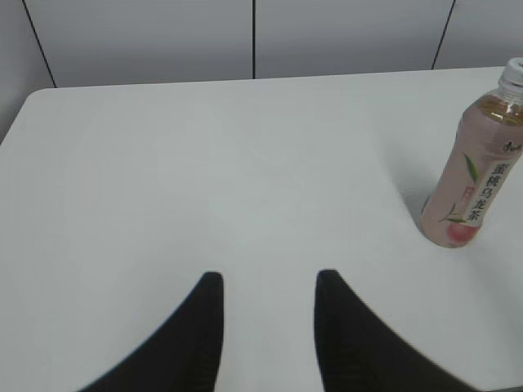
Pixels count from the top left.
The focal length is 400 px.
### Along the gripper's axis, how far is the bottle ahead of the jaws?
10.9 inches

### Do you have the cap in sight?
yes

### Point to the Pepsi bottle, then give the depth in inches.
I don't see a Pepsi bottle.

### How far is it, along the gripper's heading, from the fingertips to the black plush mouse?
There isn't a black plush mouse in this view.

